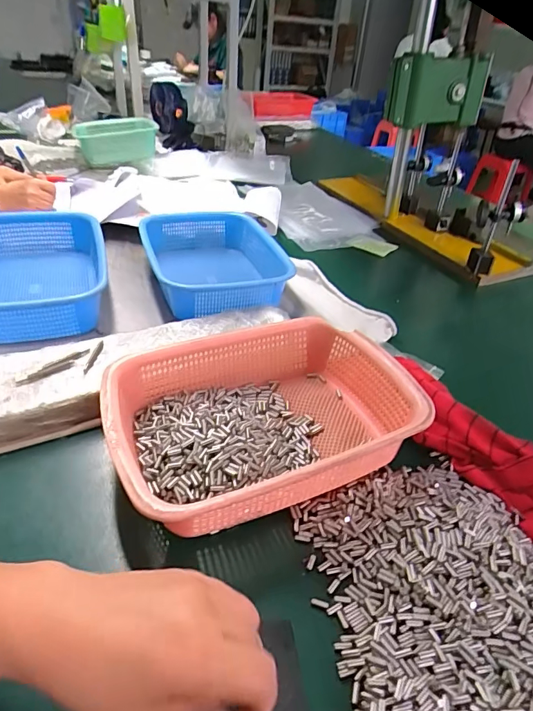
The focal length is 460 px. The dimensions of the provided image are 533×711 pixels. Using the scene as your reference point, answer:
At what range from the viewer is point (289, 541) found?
40.9 centimetres

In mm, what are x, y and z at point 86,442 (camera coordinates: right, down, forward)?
(-187, 90, 480)

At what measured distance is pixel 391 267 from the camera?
36.82 inches

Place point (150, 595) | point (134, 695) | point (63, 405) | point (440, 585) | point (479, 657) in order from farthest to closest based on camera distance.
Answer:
point (63, 405) → point (440, 585) → point (479, 657) → point (150, 595) → point (134, 695)

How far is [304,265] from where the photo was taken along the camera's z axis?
0.826 metres

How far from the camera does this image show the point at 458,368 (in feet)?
2.322

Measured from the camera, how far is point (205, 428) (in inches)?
18.13

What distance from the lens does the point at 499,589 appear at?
36.6 centimetres

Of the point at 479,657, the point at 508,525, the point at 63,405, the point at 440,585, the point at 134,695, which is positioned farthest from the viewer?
the point at 63,405

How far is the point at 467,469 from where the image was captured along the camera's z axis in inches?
18.36

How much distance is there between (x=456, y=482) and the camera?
468mm

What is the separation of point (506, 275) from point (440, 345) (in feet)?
0.773

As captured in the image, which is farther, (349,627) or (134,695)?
(349,627)

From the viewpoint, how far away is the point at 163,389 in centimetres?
51.7

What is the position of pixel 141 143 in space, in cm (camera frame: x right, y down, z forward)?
(-34.1, -57.7, 125.6)

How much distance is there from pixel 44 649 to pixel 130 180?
1.038 metres

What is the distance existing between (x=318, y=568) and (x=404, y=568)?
0.071 meters

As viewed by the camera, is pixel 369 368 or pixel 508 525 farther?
pixel 369 368

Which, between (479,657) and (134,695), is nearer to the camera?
(134,695)

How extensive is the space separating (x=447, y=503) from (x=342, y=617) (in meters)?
0.144

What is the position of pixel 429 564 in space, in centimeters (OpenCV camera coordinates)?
(13.5, 17.3, 38.1)

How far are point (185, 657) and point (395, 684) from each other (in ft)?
0.561

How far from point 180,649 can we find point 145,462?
0.225m
